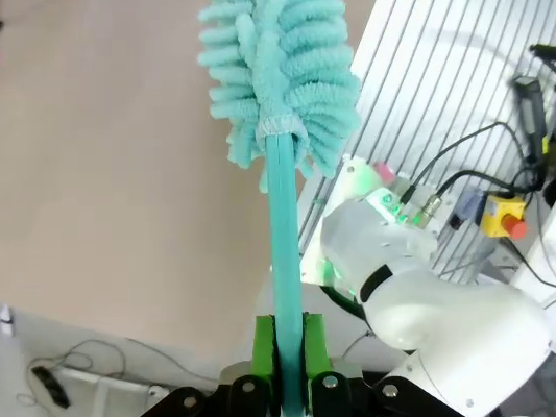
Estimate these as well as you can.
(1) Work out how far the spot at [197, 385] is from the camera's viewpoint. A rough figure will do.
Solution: roughly 1.81 metres
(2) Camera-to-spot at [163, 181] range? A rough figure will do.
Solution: roughly 0.42 metres
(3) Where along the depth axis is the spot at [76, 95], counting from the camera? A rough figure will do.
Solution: roughly 0.36 metres
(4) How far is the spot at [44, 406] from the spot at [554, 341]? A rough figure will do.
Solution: roughly 2.54 metres
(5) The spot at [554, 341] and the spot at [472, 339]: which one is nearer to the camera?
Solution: the spot at [472, 339]
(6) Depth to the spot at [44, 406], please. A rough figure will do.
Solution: roughly 1.79 metres
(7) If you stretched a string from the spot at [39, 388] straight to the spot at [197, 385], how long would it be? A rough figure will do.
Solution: roughly 0.99 metres
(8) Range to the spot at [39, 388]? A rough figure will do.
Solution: roughly 1.72 metres
